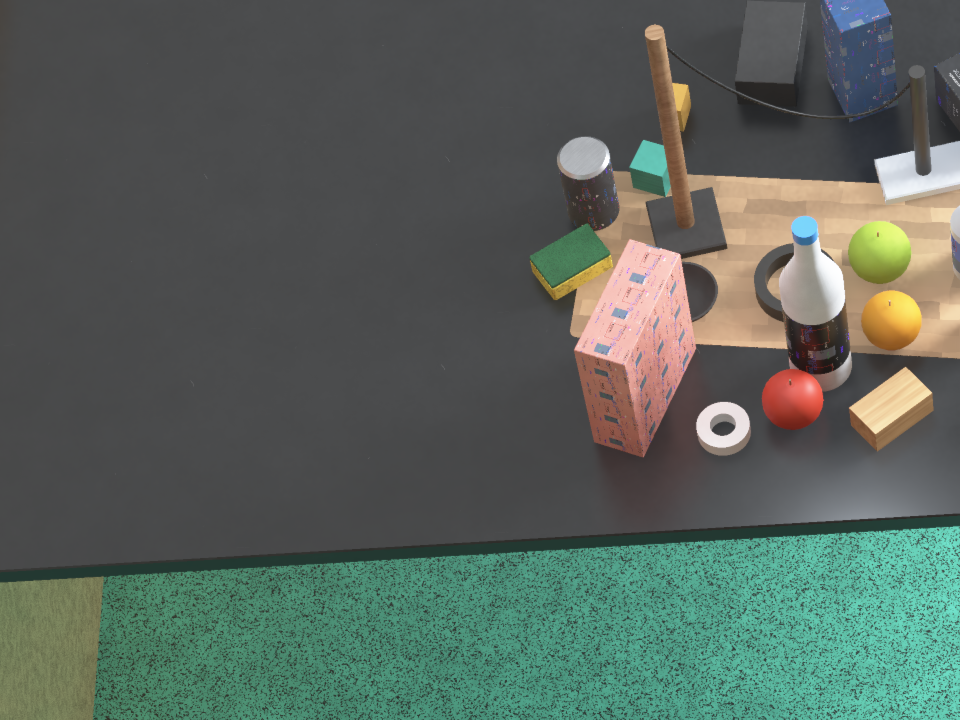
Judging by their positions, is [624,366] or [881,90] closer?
[624,366]

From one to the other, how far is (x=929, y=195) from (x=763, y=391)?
37.2 centimetres

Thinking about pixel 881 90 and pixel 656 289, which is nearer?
pixel 656 289

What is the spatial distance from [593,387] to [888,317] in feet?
1.238

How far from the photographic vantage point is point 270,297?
4.743m

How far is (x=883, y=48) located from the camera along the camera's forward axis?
4.659 metres

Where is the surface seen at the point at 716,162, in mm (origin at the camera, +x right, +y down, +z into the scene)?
(301, -252, 4758)

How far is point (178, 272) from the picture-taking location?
15.695 ft

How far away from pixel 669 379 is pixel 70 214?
0.853m

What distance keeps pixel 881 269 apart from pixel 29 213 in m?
1.121

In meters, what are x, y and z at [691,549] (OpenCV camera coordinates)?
(0.314, 0.281, 5.544)

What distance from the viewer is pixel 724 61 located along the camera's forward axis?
15.888 feet

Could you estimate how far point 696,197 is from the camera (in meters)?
4.715

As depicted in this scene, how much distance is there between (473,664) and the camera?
549.2 cm

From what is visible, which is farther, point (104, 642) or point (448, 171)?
point (104, 642)

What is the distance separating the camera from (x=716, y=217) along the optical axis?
4.694 metres

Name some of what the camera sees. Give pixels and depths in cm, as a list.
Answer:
- cube (650, 169): 471.1 cm
- box (859, 54): 465.3 cm

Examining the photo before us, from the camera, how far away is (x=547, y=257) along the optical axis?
4.674 meters
